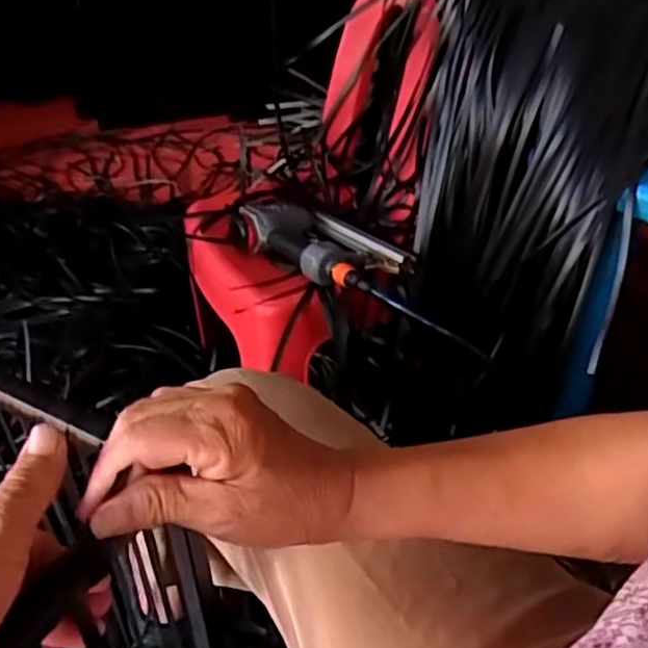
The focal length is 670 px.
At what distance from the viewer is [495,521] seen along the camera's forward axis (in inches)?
13.49

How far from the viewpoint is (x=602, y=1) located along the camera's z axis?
72.0 cm

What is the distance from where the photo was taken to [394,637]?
39.7 cm

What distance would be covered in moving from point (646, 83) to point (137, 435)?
789mm

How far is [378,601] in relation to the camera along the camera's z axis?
1.329ft

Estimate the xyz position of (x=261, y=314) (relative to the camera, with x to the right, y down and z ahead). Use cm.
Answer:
(-7.7, -1.2, 83.5)

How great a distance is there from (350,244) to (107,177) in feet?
4.207

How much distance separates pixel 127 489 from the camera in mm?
308

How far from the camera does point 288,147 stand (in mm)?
1231

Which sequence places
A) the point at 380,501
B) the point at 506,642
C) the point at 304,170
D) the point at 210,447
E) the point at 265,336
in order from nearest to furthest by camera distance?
the point at 210,447 < the point at 380,501 < the point at 506,642 < the point at 265,336 < the point at 304,170

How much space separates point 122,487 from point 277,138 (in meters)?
1.011

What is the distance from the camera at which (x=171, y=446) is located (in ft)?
0.991

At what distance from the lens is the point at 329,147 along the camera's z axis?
3.568ft

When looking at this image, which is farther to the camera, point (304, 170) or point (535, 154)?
point (304, 170)

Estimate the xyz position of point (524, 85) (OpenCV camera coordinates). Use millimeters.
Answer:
(224, -266, 736)

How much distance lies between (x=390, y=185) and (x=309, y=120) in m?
0.254

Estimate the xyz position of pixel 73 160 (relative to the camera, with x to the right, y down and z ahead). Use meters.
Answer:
(-0.761, -0.497, 2.070)

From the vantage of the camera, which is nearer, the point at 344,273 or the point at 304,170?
the point at 344,273

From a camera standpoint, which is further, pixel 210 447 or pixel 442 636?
pixel 442 636

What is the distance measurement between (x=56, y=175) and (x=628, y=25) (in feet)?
5.522

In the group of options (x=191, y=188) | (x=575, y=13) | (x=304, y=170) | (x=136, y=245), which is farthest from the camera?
(x=191, y=188)

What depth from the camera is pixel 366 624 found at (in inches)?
15.99

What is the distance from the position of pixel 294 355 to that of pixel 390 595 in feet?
1.633
